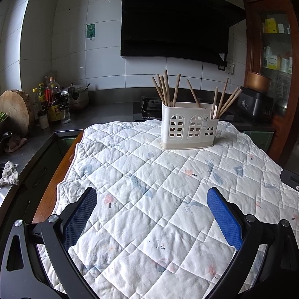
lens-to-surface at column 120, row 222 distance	24.1cm
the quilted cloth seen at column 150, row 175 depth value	35.8cm
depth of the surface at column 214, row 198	9.5cm
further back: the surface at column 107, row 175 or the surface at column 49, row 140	the surface at column 49, row 140
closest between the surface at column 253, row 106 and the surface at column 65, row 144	the surface at column 65, row 144
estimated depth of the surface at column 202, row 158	42.4cm
